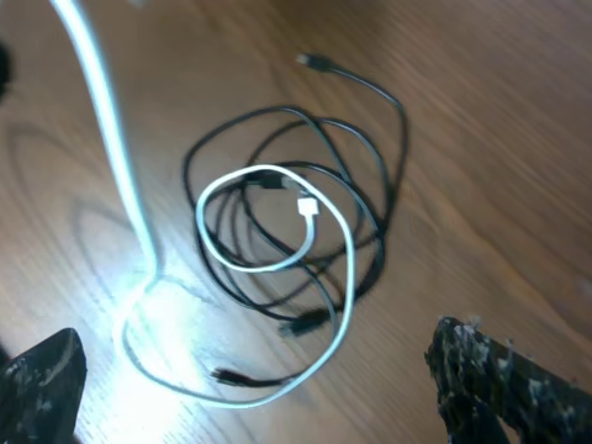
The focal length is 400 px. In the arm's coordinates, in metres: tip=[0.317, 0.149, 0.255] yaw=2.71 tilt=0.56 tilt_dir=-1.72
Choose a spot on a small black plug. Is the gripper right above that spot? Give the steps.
Small black plug: pixel (312, 320)
Going straight down, the gripper lands at: (298, 291)
Gap right in the image: about 0.013 m
Gap up in the image: about -0.025 m
Image right, in the arm's axes = (cos(yaw), sin(yaw)) = (cos(2.71), sin(2.71)) = (-0.908, 0.418)
Image up, in the arm's axes = (-sin(yaw), cos(yaw)) = (-0.418, -0.908)
Move = gap right * image right + gap up * image up = 0.013 * (-0.908, 0.418) + (-0.025) * (-0.418, -0.908) = (-0.001, 0.028) m
Goal = tip + move = (0.317, 0.149) + (-0.001, 0.028) = (0.316, 0.177) m
Length of the move = sqrt((-0.001)^2 + 0.028^2) = 0.028 m
Lined up (within 0.02 m)? 0.028 >= 0.02, so no
